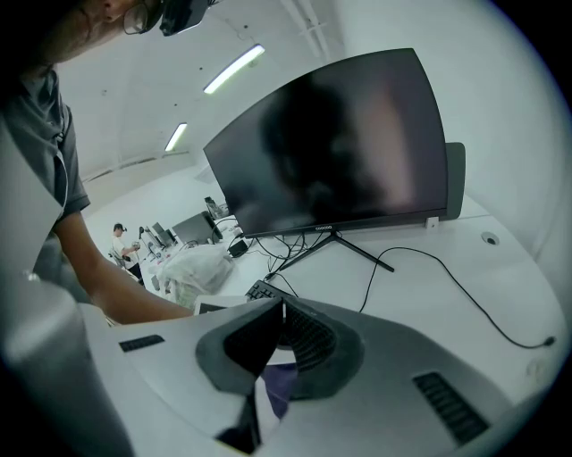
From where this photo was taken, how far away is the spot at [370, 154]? roughly 8.8in
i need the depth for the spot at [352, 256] roughly 14.4in
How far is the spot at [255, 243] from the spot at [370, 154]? roughly 23.9in
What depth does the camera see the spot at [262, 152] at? roughly 12.2in
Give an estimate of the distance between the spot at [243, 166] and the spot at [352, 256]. roughly 15.9in
